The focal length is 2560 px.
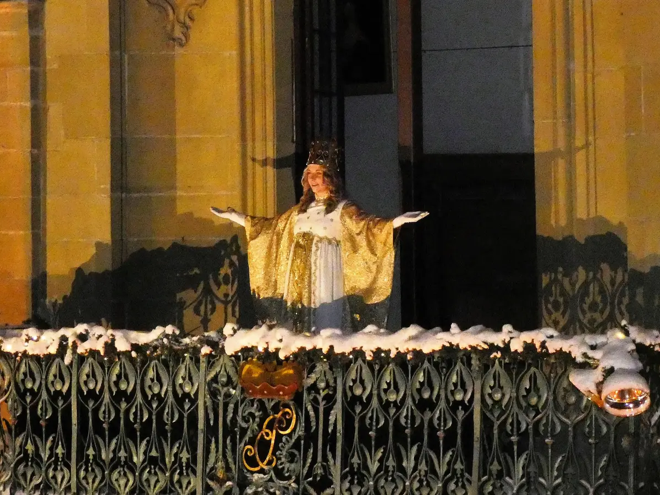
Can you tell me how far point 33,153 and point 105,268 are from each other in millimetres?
1133

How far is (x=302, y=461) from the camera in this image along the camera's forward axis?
15.5 meters

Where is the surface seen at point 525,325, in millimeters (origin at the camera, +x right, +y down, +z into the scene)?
(1874, 751, 24572)

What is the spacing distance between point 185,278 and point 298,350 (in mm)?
5048

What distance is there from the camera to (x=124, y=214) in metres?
20.4

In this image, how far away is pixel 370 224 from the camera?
17.7 metres

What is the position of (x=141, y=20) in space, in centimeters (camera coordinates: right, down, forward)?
(-152, -183, 2062)

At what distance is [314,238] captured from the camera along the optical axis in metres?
17.9

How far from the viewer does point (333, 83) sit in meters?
22.3

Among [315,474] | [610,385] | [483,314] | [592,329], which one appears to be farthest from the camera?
[483,314]

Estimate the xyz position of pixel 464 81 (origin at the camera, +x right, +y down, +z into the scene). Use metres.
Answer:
(1.36, -1.68, 25.96)

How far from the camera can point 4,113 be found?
20316 mm

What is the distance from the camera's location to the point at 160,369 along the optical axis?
16089 millimetres

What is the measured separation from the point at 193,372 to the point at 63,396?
1.57m

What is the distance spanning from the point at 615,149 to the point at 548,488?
4.92 metres

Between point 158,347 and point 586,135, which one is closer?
point 158,347

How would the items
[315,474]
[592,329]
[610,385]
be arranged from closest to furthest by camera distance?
[610,385], [315,474], [592,329]

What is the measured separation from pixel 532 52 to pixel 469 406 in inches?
364

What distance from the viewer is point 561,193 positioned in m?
19.4

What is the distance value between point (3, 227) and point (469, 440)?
4.96m

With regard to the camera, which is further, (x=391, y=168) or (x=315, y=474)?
(x=391, y=168)

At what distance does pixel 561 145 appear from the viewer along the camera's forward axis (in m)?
19.5

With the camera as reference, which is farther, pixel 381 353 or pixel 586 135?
pixel 586 135
